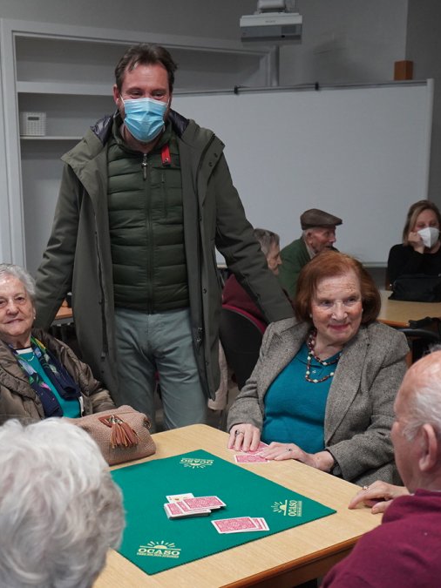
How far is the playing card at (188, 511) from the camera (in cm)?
166.4
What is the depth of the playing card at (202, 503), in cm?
170.2
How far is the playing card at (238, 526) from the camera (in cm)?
160.4
